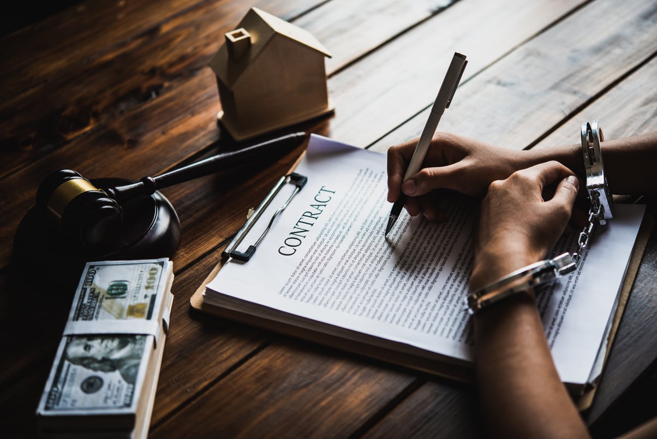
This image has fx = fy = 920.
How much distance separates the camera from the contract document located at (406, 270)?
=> That's 0.613 metres.
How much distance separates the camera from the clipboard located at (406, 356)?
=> That's 0.568 metres.
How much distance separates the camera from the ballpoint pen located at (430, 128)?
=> That's 0.632 metres.
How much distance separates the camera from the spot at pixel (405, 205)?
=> That's 0.653 metres.
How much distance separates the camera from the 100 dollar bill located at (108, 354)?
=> That's 0.548 metres.
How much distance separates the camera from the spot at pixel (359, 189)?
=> That's 0.685 metres.
